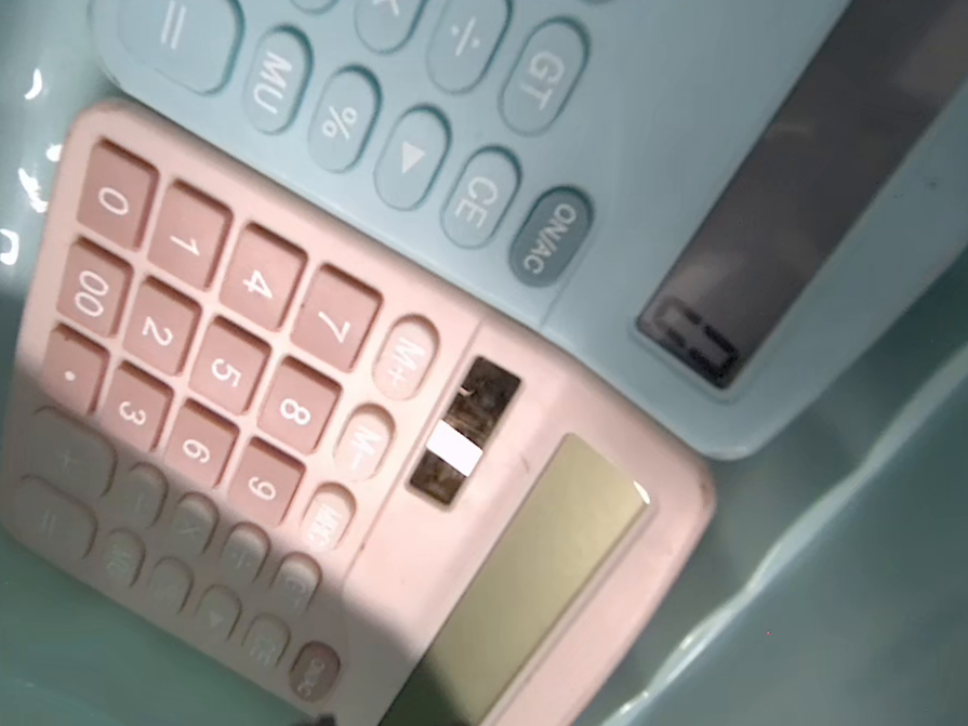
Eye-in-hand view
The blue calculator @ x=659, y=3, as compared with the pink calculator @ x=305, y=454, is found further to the right in the image.
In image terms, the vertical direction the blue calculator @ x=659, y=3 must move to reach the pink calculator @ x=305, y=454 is down.
